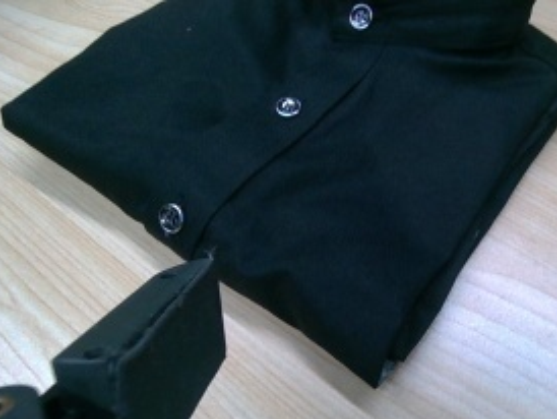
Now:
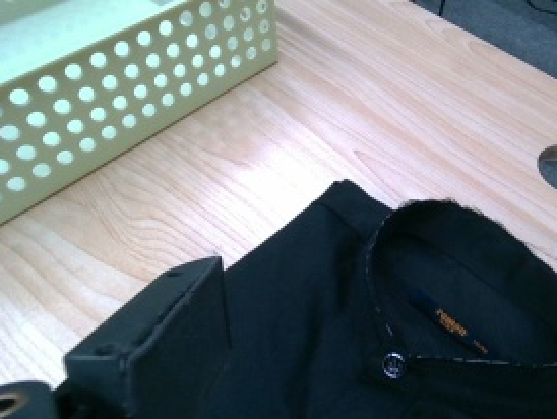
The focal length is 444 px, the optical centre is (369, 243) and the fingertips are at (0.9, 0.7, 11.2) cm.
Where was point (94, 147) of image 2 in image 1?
out of view
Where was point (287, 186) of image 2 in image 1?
out of view
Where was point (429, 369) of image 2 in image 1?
[395, 9]
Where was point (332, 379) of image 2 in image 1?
[305, 49]
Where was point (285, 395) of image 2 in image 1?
[262, 61]
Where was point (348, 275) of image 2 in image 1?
out of view
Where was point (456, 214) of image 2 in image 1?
out of view
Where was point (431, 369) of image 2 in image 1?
[396, 8]
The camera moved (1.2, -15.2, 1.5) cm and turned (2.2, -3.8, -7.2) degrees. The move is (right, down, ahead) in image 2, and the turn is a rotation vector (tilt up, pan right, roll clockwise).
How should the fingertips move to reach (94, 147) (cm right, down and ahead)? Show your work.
Same point in image 1: out of view, so can't triangulate
Depth ≈ 28.3 cm
Right of the camera ≈ -17.7 cm
Down from the camera ≈ -6.2 cm
From the fingertips = (right, down, depth) - fingertips = (-17.7, -6.2, 28.3) - (0.9, 0.7, 11.2) = (-18.6, -6.9, 17.1) cm
Between the fingers? no
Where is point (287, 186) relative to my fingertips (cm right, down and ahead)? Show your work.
Same point in image 1: out of view, so can't triangulate
Depth ≈ 29.9 cm
Right of the camera = (x - centre x) × depth / focal length = (287 - 369) × 29.9 / 444 = -5.5 cm
Down from the camera = (y - centre y) × depth / focal length = (186 - 243) × 29.9 / 444 = -3.8 cm
From the fingertips = (right, down, depth) - fingertips = (-5.5, -3.8, 29.9) - (0.9, 0.7, 11.2) = (-6.4, -4.5, 18.7) cm
Between the fingers? no
